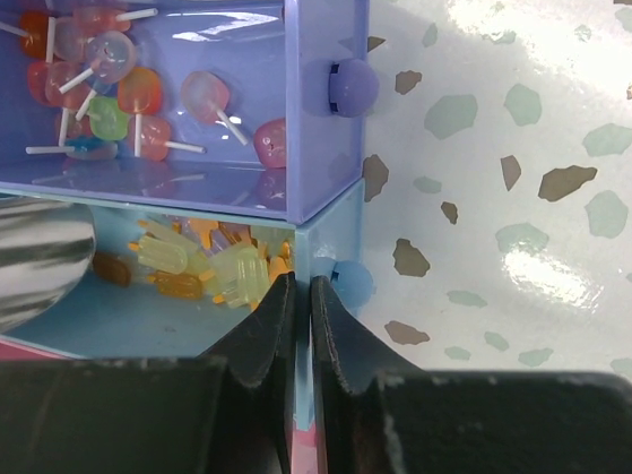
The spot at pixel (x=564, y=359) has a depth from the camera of 19.4 centimeters.
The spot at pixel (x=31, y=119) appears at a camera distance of 21.4 centimeters.
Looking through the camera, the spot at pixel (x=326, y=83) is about 13.3 centimeters away.
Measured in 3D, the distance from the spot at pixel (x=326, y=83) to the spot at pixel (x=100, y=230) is 17.7 centimeters.
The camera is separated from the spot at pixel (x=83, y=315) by 22.1 centimeters.
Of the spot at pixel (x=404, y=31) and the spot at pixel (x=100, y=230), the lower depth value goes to the spot at pixel (x=404, y=31).
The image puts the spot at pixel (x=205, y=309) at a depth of 22.6 centimeters.
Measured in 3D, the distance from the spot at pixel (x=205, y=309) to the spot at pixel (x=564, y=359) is 16.9 centimeters.
